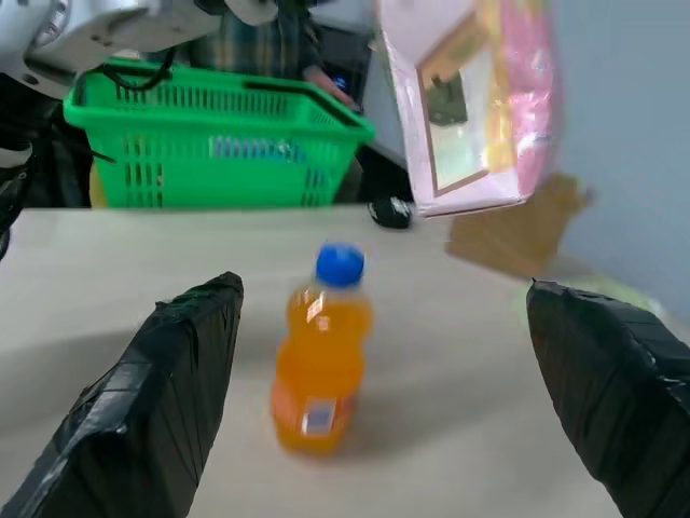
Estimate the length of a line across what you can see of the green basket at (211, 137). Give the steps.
Actual span ≈ 38.2 cm
Endpoints: (88, 137), (372, 137)
Span in pixels = 372 - 88 = 284 px
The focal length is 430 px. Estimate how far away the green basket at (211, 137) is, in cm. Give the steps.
Distance = focal length · actual span / span in pixels = 430 · 38.2 / 284 = 57.8 cm
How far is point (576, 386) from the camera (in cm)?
7.9
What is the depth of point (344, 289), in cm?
25.2
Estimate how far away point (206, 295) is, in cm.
8.5
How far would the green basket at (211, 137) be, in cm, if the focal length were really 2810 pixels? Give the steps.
Distance = focal length · actual span / span in pixels = 2810 · 38.2 / 284 = 378.0 cm
